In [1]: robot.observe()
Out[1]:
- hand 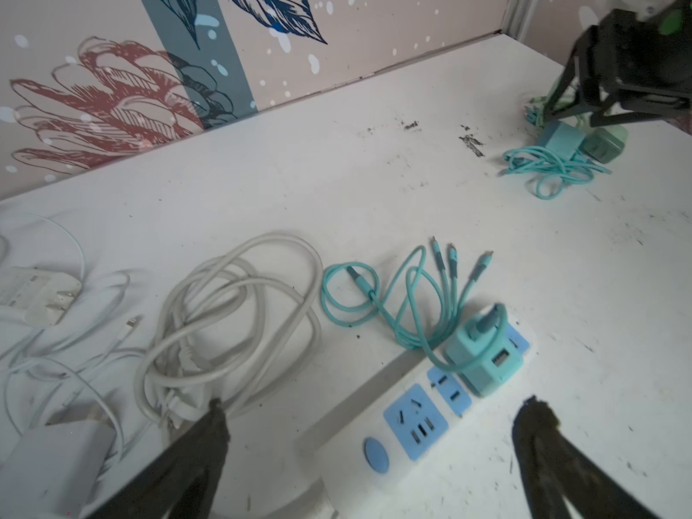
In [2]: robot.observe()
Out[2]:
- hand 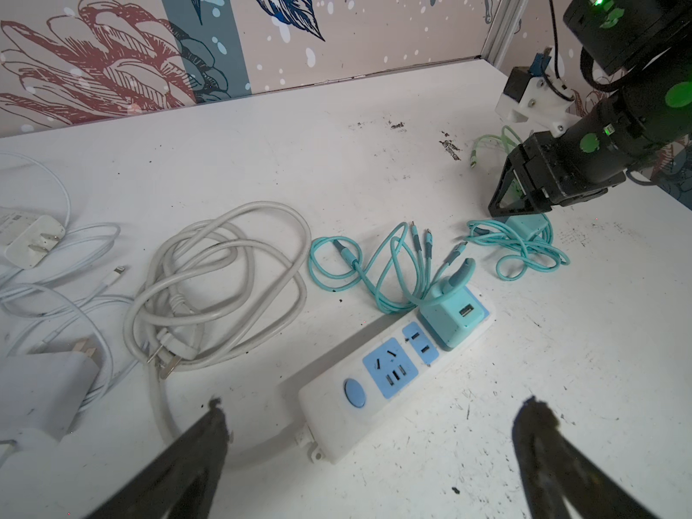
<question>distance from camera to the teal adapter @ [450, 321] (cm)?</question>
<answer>21.2 cm</answer>
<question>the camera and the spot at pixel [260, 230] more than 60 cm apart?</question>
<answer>no</answer>
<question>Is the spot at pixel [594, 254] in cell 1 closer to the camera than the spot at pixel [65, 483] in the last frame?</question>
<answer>no</answer>
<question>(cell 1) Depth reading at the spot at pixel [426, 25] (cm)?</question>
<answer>52.7 cm</answer>
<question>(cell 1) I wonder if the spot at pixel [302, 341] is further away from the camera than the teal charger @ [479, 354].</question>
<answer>yes</answer>
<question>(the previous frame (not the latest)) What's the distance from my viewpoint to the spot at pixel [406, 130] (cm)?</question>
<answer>41.6 cm</answer>
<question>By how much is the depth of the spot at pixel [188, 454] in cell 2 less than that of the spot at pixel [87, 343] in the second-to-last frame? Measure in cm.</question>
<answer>20.1 cm</answer>
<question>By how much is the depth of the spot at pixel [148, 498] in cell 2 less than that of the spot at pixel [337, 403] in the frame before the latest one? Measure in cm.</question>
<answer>17.1 cm</answer>
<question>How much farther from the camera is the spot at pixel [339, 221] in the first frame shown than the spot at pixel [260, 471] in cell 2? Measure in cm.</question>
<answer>11.9 cm</answer>
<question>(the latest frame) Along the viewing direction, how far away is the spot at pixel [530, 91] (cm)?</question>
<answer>28.8 cm</answer>
